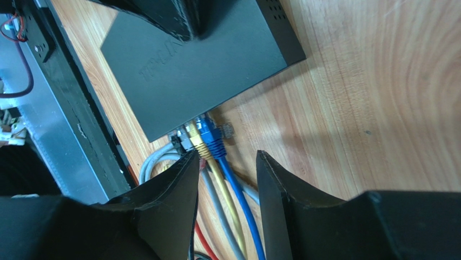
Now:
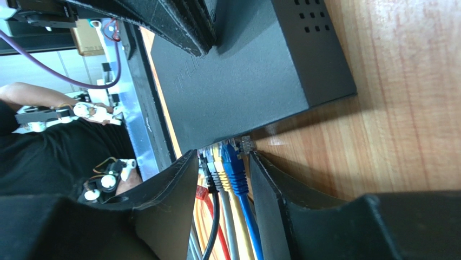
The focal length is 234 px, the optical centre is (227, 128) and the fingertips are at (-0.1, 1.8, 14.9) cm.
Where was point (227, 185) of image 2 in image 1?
[206, 154]
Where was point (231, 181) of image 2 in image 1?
[211, 148]
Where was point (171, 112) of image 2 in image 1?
[134, 104]
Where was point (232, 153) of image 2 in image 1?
[209, 124]
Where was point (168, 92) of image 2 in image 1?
[130, 84]
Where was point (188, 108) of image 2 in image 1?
[159, 94]
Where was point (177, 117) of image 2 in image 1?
[143, 107]
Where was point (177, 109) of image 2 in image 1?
[143, 98]
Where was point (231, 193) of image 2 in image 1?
[211, 159]
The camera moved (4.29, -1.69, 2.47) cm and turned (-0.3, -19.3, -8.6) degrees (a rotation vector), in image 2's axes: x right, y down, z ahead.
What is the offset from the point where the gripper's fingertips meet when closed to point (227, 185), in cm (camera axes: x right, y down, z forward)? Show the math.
In image 1: (206, 154)
Lens distortion: small
Corrected for the turn = (206, 154) rotated by (0.3, 19.3, 8.6) degrees = (282, 156)
Parallax in x = 282 − 227 = 55 px
Pixels from centre = 282 − 227 = 55 px
Depth = (focal length × move right − pixels from centre × move ahead) ÷ parallax = (234 × 4.29 − 55 × 2.47) ÷ 55 = (1003.86 − 135.85) ÷ 55 = 868.01 ÷ 55 = 15.8 cm
Right of the camera = (x − centre x) × depth ÷ focal length = (227 − 227) × 15.8 ÷ 234 = 0.0 cm
Down from the camera = (y − centre y) × depth ÷ focal length = (185 − 128) × 15.8 ÷ 234 = 3.8 cm
From the fingertips = (right, down, depth) − fingertips = (0.0, 3.8, 15.8) − (-0.1, 1.8, 14.9) = (0.1, 2.0, 0.9) cm
If I closed now, would that point be between the fingertips? no
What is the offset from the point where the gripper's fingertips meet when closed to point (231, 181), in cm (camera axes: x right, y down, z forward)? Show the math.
In image 1: (211, 148)
Lens distortion: small
Corrected for the turn = (211, 148) rotated by (0.3, 19.3, 8.6) degrees = (288, 151)
Parallax in x = 288 − 231 = 57 px
Pixels from centre = 288 − 227 = 61 px
Depth = (focal length × move right − pixels from centre × move ahead) ÷ parallax = (234 × 4.29 − 61 × 2.47) ÷ 57 = (1003.86 − 150.67) ÷ 57 = 853.19 ÷ 57 = 15.0 cm
Right of the camera = (x − centre x) × depth ÷ focal length = (231 − 227) × 15.0 ÷ 234 = 0.3 cm
Down from the camera = (y − centre y) × depth ÷ focal length = (181 − 128) × 15.0 ÷ 234 = 3.4 cm
From the fingertips = (right, down, depth) − fingertips = (0.3, 3.4, 15.0) − (-0.1, 1.8, 14.9) = (0.4, 1.6, 0.1) cm
If I closed now, would that point be between the fingertips? yes
